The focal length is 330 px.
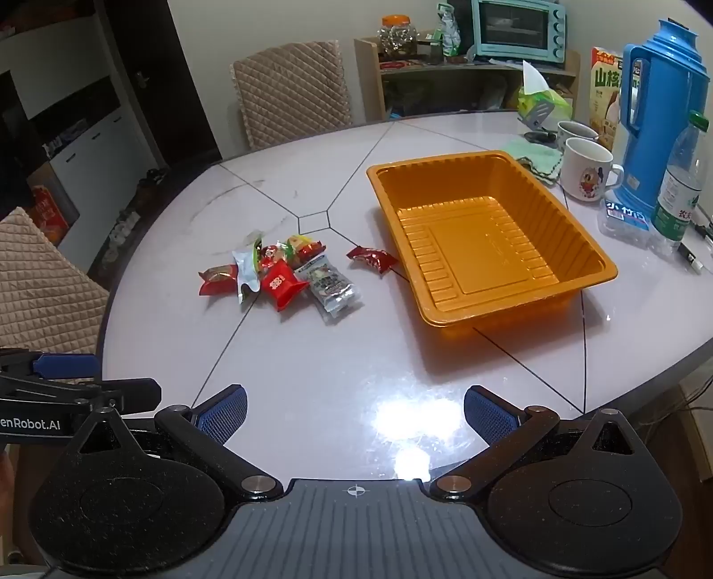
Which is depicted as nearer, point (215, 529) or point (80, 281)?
point (215, 529)

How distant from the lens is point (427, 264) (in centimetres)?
38.7

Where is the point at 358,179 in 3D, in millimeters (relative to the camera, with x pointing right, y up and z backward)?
(4, 219, -541)

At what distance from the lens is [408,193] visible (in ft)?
1.456

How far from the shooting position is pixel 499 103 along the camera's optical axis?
3.715 feet

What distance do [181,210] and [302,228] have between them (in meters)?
0.313

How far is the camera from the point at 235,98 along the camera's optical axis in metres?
1.233

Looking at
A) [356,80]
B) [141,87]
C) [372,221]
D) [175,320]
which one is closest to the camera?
[175,320]

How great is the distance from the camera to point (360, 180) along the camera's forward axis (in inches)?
21.15

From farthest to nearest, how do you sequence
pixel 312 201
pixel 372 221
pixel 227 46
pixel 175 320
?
1. pixel 227 46
2. pixel 312 201
3. pixel 372 221
4. pixel 175 320

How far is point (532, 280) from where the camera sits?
348 mm

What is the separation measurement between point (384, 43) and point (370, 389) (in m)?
1.317

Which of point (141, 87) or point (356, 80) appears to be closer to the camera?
point (356, 80)

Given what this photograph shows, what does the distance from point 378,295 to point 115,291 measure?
45.6cm

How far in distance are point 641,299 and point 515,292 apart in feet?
0.605

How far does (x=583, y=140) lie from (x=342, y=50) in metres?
1.212

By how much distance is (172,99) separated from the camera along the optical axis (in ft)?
7.315

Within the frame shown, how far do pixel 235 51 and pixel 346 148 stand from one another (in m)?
1.031

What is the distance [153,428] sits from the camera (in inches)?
3.02

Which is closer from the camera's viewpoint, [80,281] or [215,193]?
[215,193]

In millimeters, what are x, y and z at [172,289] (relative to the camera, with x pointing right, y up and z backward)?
(-273, 27, -440)

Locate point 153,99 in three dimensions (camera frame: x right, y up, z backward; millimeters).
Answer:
(-1859, 1916, -2191)

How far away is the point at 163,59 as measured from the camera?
1936 millimetres
